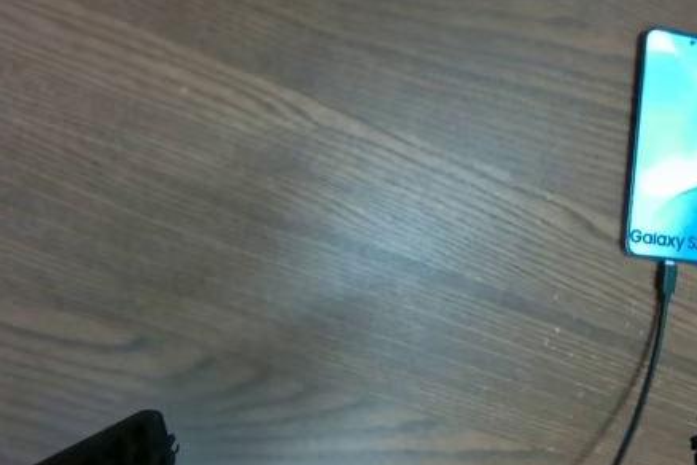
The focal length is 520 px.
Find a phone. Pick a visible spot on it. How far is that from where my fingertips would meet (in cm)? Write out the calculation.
Where the fingertips would meet: pixel (416, 442), depth ≈ 9.5 cm
Phone: pixel (686, 61), depth ≈ 35.6 cm
Forward = object depth - fingertip depth = 35.6 - 9.5 = 26.1 cm
Right of the fingertips ≈ 18.5 cm
Down from the fingertips ≈ -17.1 cm
Total distance = sqrt(forward^2 + right^2 + down^2) = sqrt(26.1^2 + 18.5^2 + (-17.1)^2) = 36.3 cm
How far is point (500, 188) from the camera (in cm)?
33.6
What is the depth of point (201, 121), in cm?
29.5
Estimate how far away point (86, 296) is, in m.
0.284
